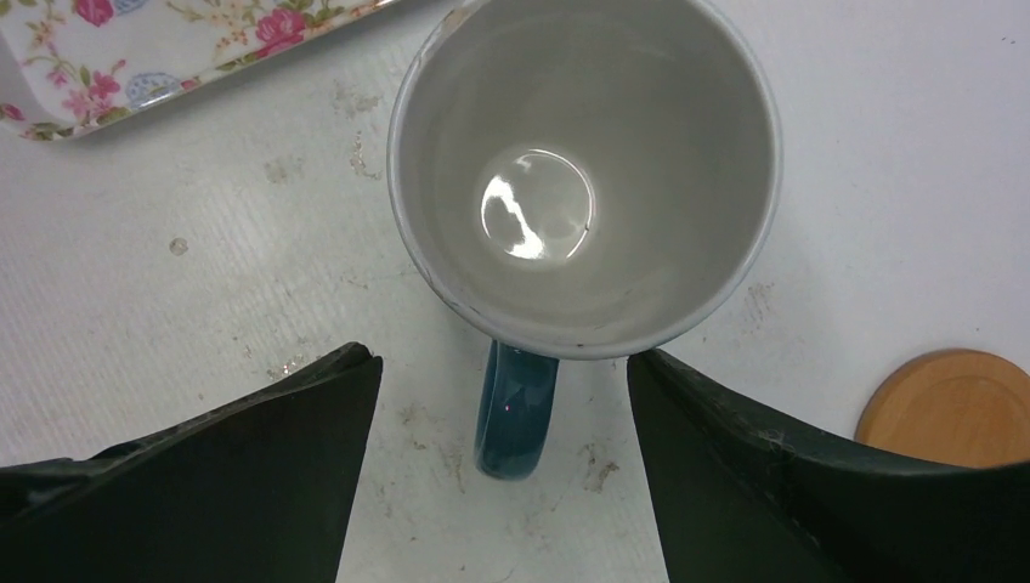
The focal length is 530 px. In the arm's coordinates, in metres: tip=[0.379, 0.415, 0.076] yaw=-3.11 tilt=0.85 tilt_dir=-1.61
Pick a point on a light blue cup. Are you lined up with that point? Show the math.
Light blue cup: pixel (584, 164)
Going straight down, the gripper lands at: (500, 355)
Error right in the image: about 0.035 m
Error up in the image: about 0.064 m
Image right, in the arm's axes = (cos(yaw), sin(yaw)) = (cos(-3.11), sin(-3.11)) = (-1.000, -0.032)
Image up, in the arm's axes = (-sin(yaw), cos(yaw)) = (0.032, -1.000)
Move = error right * image right + error up * image up = 0.035 * (-1.000, -0.032) + 0.064 * (0.032, -1.000) = (-0.033, -0.065) m
New position = tip + move = (0.379, 0.415) + (-0.033, -0.065) = (0.346, 0.350) m
Length of the move = sqrt((-0.033)^2 + (-0.065)^2) = 0.073 m
Lined up (within 0.02 m)? 0.073 >= 0.02, so no
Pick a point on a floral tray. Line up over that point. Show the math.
Floral tray: pixel (101, 57)
Going straight down, the gripper lands at: (500, 355)
Error right in the image: about -0.143 m
Error up in the image: about 0.103 m
Image right, in the arm's axes = (cos(yaw), sin(yaw)) = (cos(-3.11), sin(-3.11)) = (-1.000, -0.032)
Image up, in the arm's axes = (-sin(yaw), cos(yaw)) = (0.032, -1.000)
Move = error right * image right + error up * image up = -0.143 * (-1.000, -0.032) + 0.103 * (0.032, -1.000) = (0.146, -0.098) m
New position = tip + move = (0.379, 0.415) + (0.146, -0.098) = (0.525, 0.317) m
Length of the move = sqrt(0.146^2 + (-0.098)^2) = 0.176 m
Already lined up (within 0.02 m)? 0.176 >= 0.02, so no
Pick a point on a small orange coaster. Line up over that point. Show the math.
Small orange coaster: pixel (945, 415)
Going straight down, the gripper lands at: (500, 355)
Error right in the image: about 0.194 m
Error up in the image: about -0.037 m
Image right, in the arm's axes = (cos(yaw), sin(yaw)) = (cos(-3.11), sin(-3.11)) = (-1.000, -0.032)
Image up, in the arm's axes = (-sin(yaw), cos(yaw)) = (0.032, -1.000)
Move = error right * image right + error up * image up = 0.194 * (-1.000, -0.032) + (-0.037) * (0.032, -1.000) = (-0.195, 0.031) m
New position = tip + move = (0.379, 0.415) + (-0.195, 0.031) = (0.184, 0.446) m
Length of the move = sqrt((-0.195)^2 + 0.031^2) = 0.197 m
Already lined up (within 0.02 m)? 0.197 >= 0.02, so no
